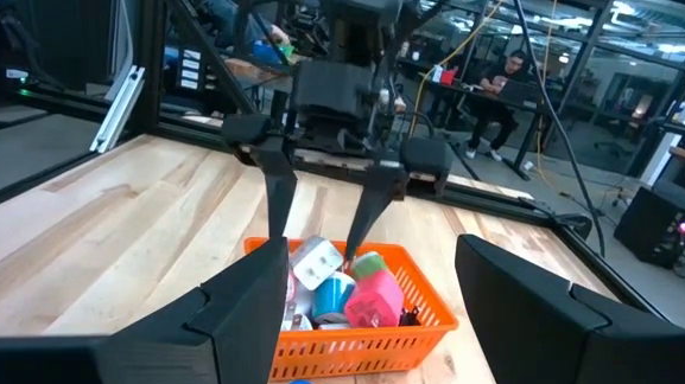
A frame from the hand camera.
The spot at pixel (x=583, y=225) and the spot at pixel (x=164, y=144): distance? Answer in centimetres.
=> approximately 72.4cm
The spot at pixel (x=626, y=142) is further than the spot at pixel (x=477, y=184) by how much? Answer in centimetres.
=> approximately 331.6cm
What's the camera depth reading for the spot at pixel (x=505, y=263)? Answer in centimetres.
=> approximately 8.4cm
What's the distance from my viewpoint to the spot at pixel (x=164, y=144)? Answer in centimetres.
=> approximately 62.3cm
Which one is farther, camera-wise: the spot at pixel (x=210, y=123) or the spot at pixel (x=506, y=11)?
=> the spot at pixel (x=506, y=11)
